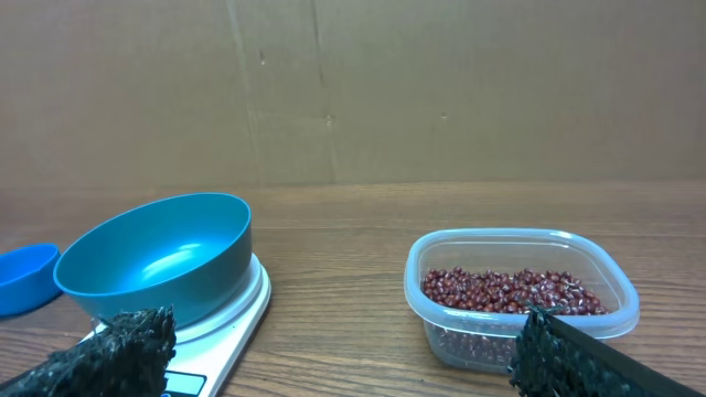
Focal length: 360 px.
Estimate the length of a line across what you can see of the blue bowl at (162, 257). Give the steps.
Actual size: about 16.0 cm
Opposite edges: (60, 260), (248, 260)
Apparent size = 248 - 60 = 188 px
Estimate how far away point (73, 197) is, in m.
0.741
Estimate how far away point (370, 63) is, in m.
0.563
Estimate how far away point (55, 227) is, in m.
0.613
